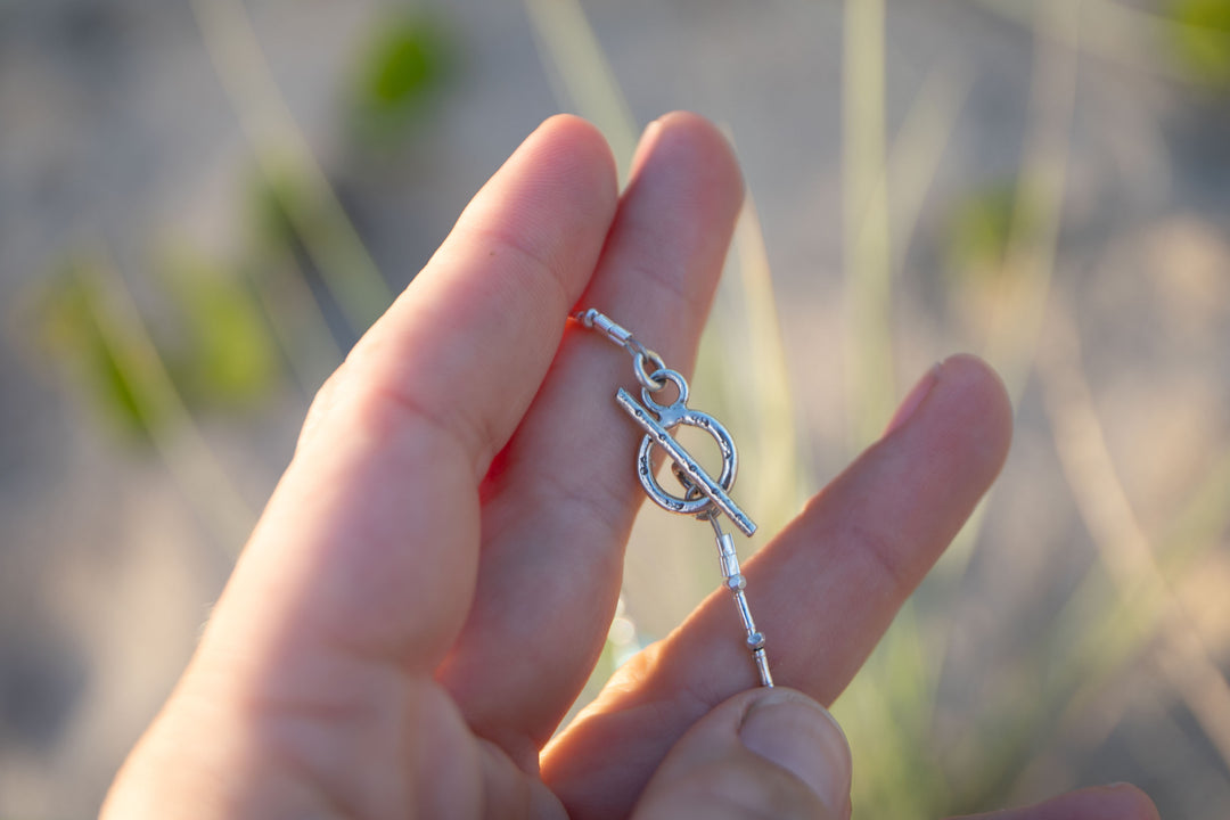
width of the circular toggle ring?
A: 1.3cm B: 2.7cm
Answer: A: 1.3cm
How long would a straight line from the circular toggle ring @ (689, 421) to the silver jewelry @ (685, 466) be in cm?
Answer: 0.7cm
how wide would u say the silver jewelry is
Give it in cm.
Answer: 1.2cm
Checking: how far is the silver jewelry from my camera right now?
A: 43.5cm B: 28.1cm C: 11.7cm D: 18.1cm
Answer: D: 18.1cm
